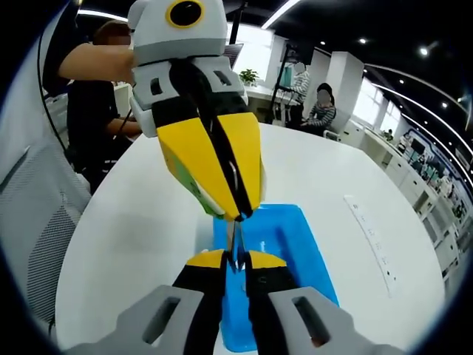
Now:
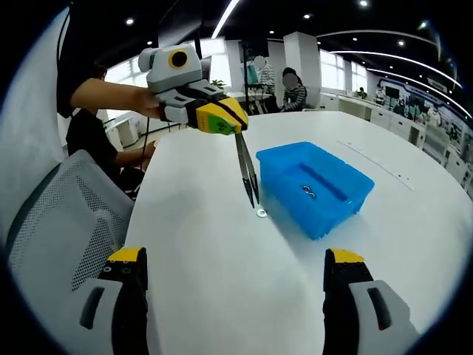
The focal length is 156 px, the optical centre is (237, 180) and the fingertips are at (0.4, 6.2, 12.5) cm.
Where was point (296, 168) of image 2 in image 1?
[271, 232]
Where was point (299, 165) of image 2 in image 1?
[276, 228]
